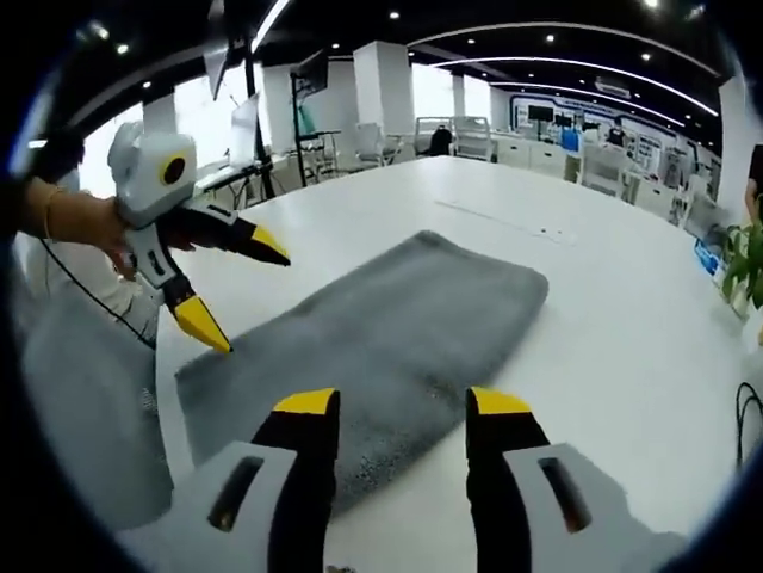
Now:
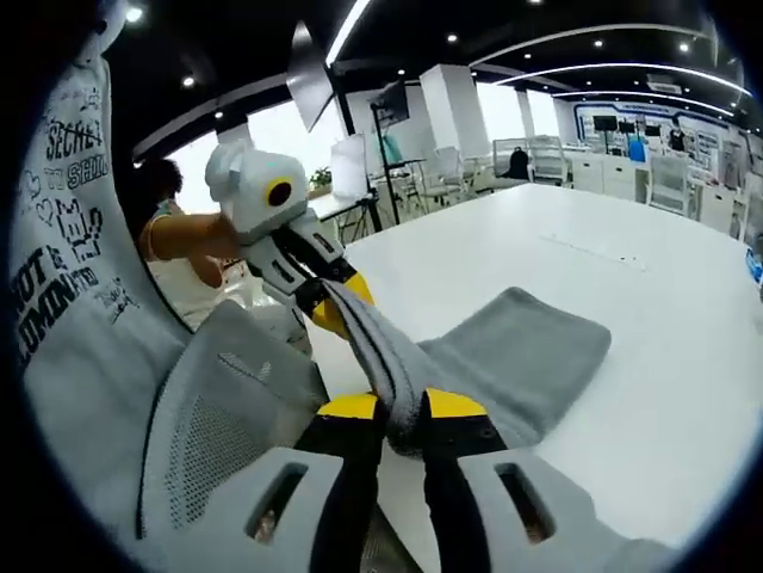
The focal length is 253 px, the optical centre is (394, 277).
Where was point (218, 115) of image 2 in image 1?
[146, 84]
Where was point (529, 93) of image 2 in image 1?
[466, 79]
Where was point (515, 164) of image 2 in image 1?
[437, 142]
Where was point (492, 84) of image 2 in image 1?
[429, 66]
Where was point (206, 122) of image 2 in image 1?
[134, 92]
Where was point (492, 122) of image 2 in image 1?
[422, 103]
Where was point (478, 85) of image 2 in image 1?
[414, 65]
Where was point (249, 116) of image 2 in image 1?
[177, 86]
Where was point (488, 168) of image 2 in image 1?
[407, 145]
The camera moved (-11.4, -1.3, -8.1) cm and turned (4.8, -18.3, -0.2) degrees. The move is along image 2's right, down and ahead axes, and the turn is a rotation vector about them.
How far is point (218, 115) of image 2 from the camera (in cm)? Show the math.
Same point in image 1: (146, 84)
Lens distortion: too large to triangulate
Estimated depth ≈ 312.7 cm
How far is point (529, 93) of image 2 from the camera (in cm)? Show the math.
Same point in image 1: (466, 79)
Lens distortion: too large to triangulate
Estimated depth ≈ 456.2 cm
